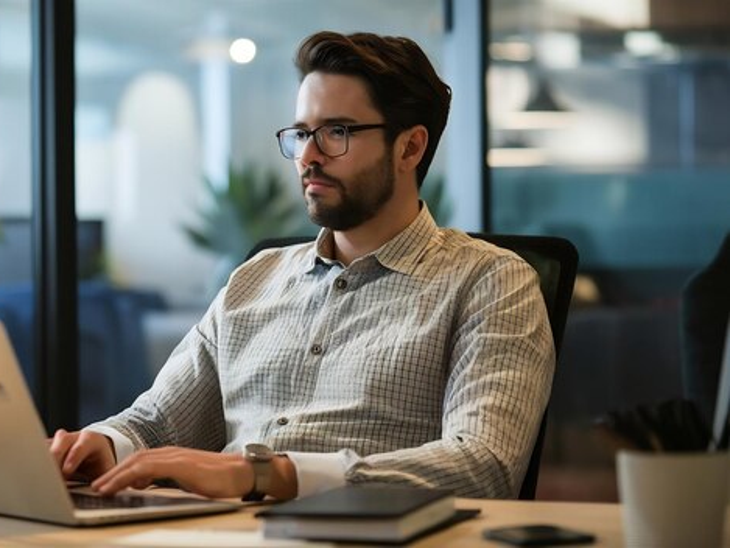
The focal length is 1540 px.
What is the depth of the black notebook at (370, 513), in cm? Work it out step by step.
Edge pixels: (259, 514), (458, 513)
Physical size ≈ 21.4 cm
Size in the image = √((458 - 259)² + (514 - 513)²) = 199 px
Depth = focal length · physical size / size in the image = 1540 · 21.4 / 199 = 165.6 cm
